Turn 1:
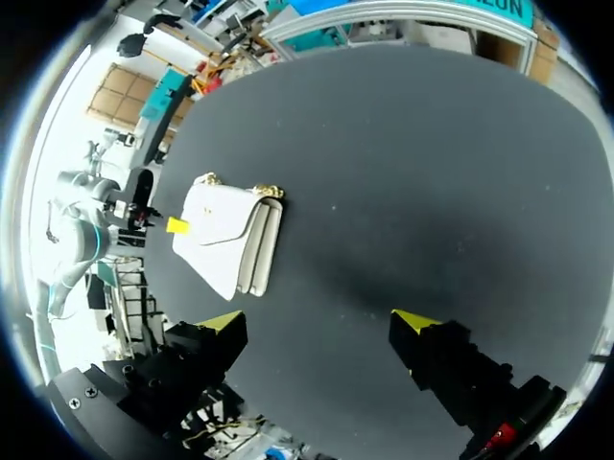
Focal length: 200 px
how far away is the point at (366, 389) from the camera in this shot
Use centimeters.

18.2 cm

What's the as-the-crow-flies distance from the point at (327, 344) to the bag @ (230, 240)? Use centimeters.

16.7 cm

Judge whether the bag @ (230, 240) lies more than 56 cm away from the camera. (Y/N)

N

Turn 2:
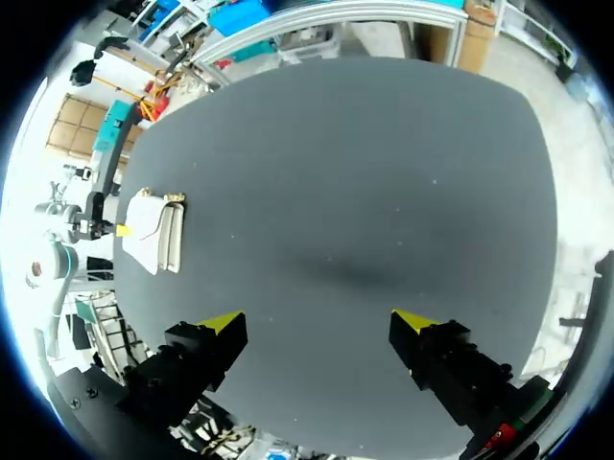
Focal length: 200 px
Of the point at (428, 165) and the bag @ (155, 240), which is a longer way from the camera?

The bag @ (155, 240)

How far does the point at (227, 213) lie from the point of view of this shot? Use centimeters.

28.1 cm

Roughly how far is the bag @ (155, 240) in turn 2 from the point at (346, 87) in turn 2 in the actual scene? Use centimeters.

40.0 cm

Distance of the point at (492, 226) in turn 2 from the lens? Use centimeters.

17.1 cm

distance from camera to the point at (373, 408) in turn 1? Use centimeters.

17.3 cm

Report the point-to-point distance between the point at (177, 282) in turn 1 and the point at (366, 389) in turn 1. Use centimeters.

44.7 cm

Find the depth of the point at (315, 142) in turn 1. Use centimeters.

25.4 cm

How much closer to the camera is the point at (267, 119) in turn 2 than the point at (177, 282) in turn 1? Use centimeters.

11.6 cm

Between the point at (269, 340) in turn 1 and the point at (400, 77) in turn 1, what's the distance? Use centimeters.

41.9 cm

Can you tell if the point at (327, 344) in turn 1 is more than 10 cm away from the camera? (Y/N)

Y

